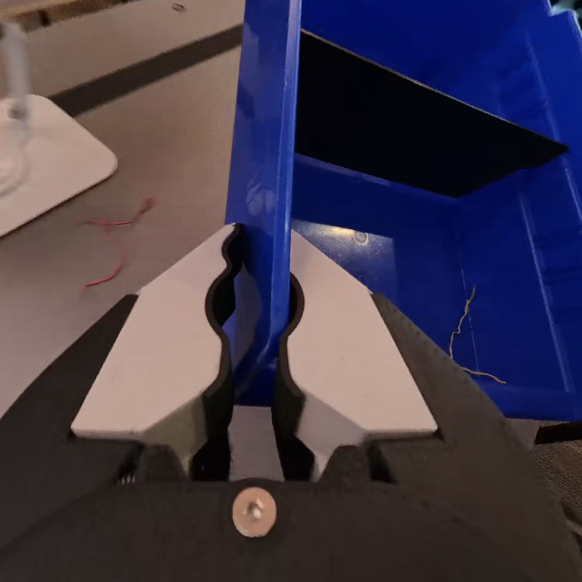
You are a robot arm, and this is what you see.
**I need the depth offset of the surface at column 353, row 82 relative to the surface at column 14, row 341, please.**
Around -0.094 metres

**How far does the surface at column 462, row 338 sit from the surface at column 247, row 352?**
Around 0.197 metres

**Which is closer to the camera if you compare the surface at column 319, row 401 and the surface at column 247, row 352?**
The surface at column 319, row 401

